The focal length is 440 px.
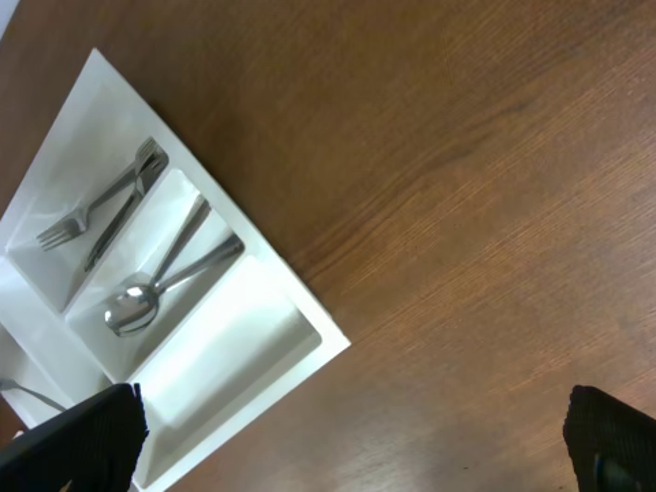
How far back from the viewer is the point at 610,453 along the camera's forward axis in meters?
0.076

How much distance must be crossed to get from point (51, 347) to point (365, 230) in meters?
0.418

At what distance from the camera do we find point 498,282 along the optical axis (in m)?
0.358

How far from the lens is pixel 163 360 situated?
48.3 centimetres

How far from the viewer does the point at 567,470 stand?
0.374 metres

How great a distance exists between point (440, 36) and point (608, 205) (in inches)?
7.02

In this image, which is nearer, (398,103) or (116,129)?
(398,103)

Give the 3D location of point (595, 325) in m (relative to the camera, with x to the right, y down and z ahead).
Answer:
(0.211, 0.063, 0.338)

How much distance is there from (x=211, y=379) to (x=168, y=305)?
9.3 cm

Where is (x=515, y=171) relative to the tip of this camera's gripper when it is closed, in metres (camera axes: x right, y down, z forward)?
(0.140, -0.092, 0.239)

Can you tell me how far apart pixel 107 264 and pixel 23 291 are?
0.543 feet

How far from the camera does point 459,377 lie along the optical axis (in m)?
0.390

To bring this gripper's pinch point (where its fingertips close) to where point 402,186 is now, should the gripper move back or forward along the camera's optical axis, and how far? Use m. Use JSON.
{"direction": "forward", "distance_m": 0.275}

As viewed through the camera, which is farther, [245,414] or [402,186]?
[245,414]

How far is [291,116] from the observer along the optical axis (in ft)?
1.283

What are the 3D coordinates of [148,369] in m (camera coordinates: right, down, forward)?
(-0.191, 0.132, 0.482)

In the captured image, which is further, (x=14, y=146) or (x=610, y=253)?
(x=14, y=146)

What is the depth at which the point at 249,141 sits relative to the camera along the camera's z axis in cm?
41.2

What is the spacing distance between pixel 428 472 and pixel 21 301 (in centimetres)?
50.4

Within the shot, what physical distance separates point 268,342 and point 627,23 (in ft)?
1.298

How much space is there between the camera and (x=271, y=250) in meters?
0.369

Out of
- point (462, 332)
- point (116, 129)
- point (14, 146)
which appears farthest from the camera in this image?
point (14, 146)

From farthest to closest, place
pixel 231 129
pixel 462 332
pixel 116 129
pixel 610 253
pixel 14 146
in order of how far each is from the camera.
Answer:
pixel 14 146 → pixel 116 129 → pixel 231 129 → pixel 462 332 → pixel 610 253

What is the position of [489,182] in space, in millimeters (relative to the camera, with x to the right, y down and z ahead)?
(127, -50, 342)

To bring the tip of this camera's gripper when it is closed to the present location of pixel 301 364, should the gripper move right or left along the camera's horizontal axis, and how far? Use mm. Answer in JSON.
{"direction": "left", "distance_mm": 27}

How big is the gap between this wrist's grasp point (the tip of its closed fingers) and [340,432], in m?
0.389

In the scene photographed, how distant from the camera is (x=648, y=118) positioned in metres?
0.293
